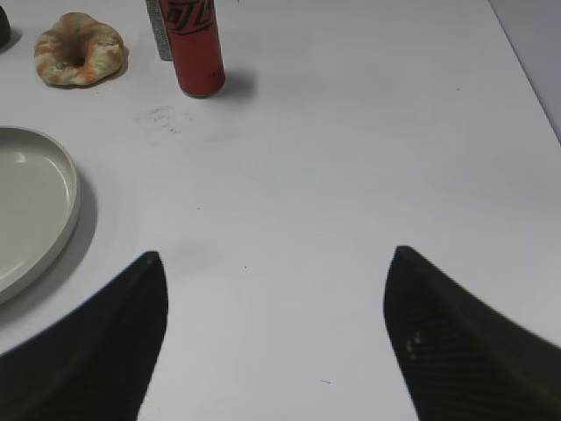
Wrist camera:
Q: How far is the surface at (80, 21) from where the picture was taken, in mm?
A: That's 520 millimetres.
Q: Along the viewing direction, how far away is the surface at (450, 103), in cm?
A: It's about 48.3 centimetres away.
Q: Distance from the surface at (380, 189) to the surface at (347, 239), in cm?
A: Estimated: 6.7 centimetres.
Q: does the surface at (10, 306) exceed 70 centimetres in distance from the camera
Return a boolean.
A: False
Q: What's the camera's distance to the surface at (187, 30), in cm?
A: The surface at (187, 30) sits about 43.2 centimetres away.
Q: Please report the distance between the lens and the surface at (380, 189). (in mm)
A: It's 411 millimetres away.
